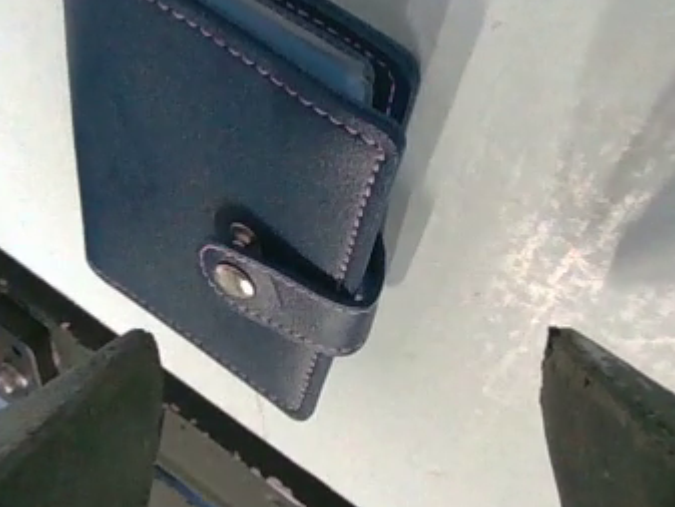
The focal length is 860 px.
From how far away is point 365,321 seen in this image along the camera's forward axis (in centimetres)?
17.1

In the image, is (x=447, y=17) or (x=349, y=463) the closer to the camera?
(x=447, y=17)

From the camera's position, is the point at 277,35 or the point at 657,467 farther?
the point at 277,35

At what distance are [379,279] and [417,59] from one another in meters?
0.05

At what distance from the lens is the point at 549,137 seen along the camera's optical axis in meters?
0.14

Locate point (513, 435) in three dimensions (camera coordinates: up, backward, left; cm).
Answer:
(-4.1, -19.5, -4.0)

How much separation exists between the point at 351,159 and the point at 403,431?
0.341ft

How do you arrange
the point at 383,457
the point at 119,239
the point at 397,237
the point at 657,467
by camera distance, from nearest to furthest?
the point at 657,467 → the point at 397,237 → the point at 119,239 → the point at 383,457

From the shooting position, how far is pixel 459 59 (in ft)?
0.45

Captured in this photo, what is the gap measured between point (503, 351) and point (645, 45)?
79mm

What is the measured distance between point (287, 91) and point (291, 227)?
31 mm

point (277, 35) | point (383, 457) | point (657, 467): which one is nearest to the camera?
point (657, 467)

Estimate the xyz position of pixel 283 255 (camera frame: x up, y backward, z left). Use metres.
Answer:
(0.000, -0.170, 0.011)

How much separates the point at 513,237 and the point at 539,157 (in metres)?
0.02

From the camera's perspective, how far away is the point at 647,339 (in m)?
0.15

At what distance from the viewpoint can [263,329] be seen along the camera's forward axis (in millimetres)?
194

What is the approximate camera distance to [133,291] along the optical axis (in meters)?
0.22

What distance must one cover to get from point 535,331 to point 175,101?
82 mm

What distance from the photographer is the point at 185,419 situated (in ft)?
0.99

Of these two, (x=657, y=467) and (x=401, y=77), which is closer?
(x=657, y=467)

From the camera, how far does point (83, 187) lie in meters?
0.20

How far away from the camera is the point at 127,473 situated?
129 millimetres

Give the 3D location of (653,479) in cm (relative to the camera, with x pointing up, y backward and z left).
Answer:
(-2.6, -9.6, -3.6)
